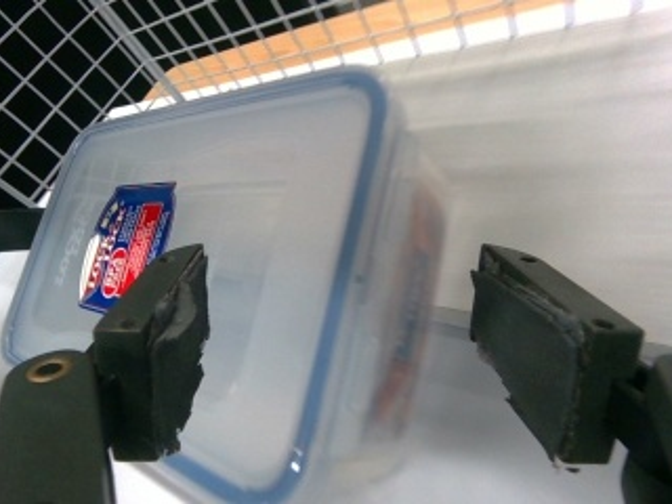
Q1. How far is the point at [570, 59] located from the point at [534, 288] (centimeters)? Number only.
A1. 16.7

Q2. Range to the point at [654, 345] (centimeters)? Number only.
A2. 13.5

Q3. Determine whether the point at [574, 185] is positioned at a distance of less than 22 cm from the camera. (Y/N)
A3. Y

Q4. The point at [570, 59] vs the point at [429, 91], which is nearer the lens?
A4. point at [570, 59]

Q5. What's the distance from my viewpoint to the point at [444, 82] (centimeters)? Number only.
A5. 24.1

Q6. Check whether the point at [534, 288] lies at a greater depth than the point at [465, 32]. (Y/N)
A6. N

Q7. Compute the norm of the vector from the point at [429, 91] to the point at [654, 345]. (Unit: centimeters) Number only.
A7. 16.0

